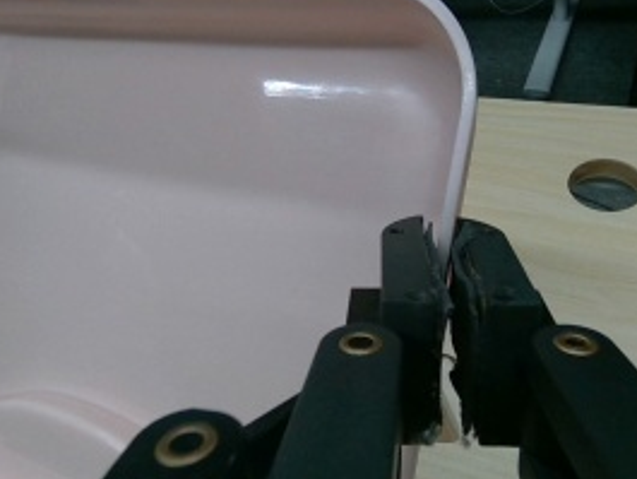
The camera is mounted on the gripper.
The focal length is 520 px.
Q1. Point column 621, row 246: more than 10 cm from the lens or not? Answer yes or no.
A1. Yes

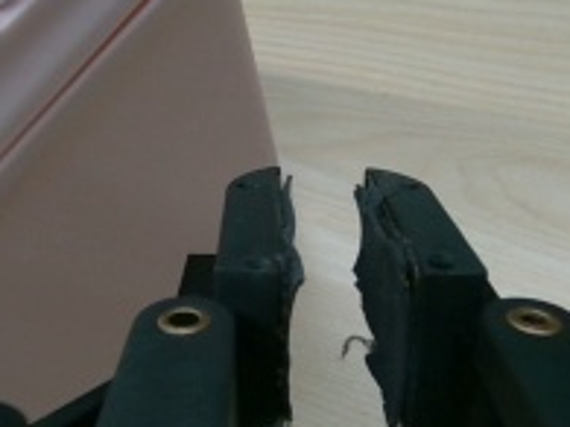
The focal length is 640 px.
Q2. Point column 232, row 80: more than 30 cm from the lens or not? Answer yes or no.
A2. No

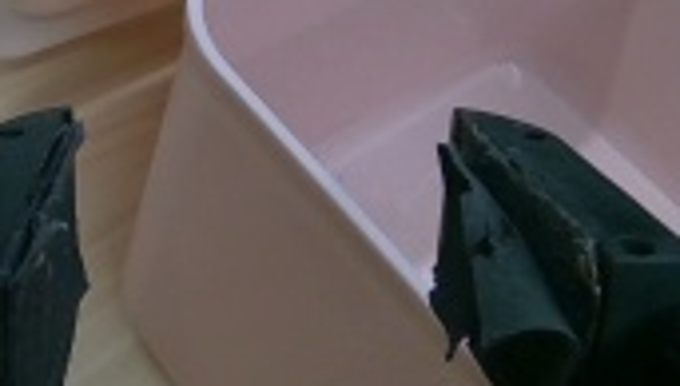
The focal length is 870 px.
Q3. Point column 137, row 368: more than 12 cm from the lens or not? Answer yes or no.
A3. Yes

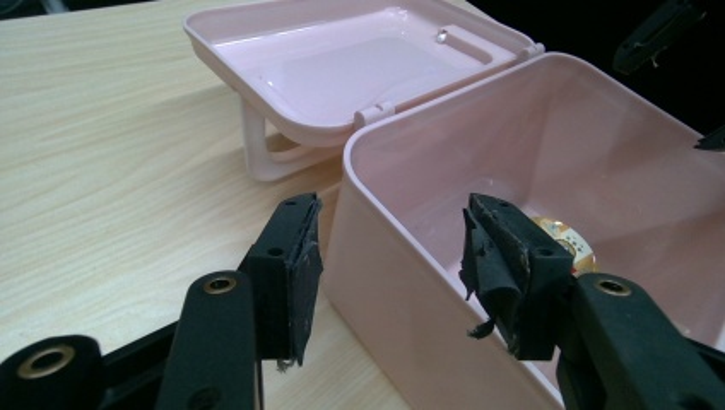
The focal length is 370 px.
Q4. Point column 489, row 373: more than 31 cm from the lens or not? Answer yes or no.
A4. No

